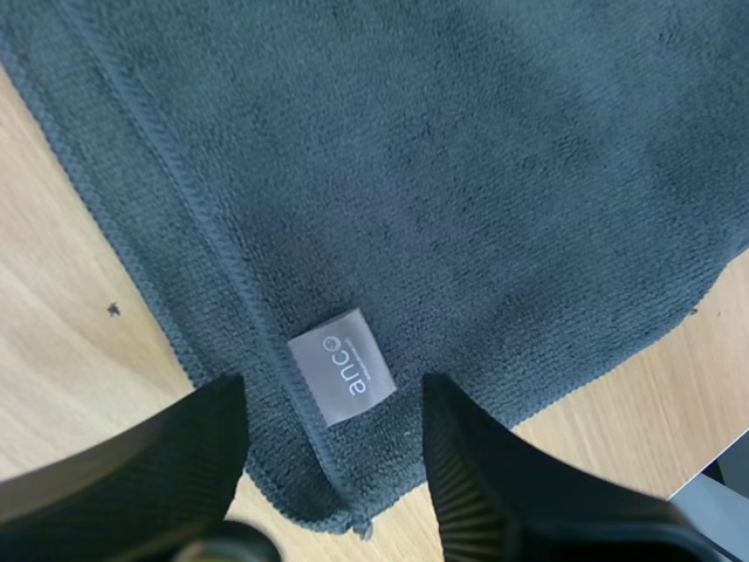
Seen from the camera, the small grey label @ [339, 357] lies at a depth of 14.2 cm.
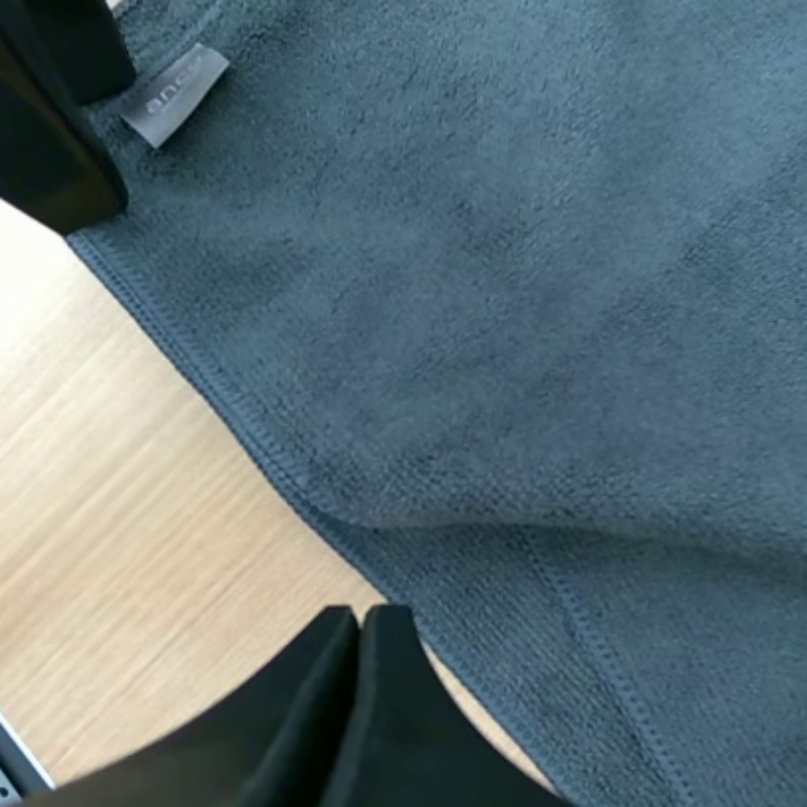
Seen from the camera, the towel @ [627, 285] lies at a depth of 20.5 cm.
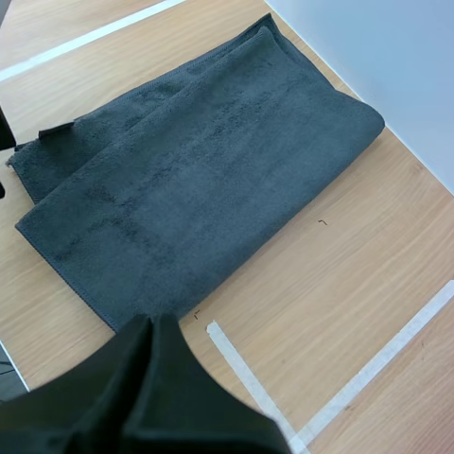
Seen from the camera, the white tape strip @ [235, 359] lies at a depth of 31.2 cm.
